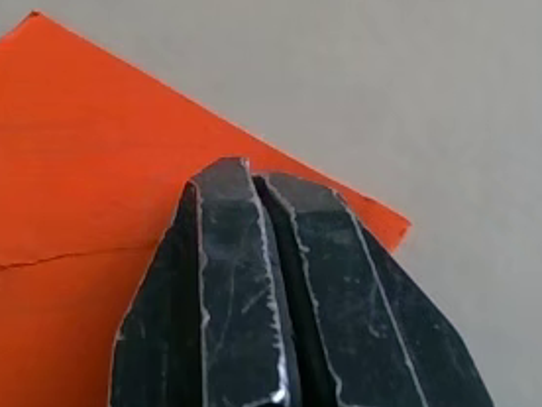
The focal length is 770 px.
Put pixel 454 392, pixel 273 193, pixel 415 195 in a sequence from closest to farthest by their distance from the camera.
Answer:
pixel 454 392
pixel 273 193
pixel 415 195

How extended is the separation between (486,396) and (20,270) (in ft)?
0.208

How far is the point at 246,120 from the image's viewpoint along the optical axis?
12.0 cm

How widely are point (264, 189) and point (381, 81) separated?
42 mm

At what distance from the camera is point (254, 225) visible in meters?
0.077

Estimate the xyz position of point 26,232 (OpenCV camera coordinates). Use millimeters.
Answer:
(-34, 4, 106)

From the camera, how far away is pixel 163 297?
7.2 centimetres

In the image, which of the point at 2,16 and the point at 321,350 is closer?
the point at 321,350

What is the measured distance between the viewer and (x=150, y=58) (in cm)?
12.7

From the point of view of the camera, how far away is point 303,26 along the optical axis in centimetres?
13.1

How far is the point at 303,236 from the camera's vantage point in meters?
0.076

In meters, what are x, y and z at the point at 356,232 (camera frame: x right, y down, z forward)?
(0.008, 0.003, 0.079)

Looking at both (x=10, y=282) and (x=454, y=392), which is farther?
(x=10, y=282)

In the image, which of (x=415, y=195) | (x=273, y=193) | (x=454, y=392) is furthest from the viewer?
(x=415, y=195)

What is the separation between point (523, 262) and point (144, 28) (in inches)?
2.81

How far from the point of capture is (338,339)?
0.216ft

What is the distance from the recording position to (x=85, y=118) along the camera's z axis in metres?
0.118

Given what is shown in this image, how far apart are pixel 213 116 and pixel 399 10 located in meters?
0.039

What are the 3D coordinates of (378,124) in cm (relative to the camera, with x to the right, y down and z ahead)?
(1.6, -1.2, 12.0)

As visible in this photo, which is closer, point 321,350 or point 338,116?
point 321,350

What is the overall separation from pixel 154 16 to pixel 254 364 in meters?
0.086

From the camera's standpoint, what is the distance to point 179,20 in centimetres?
13.2

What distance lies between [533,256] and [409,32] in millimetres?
43
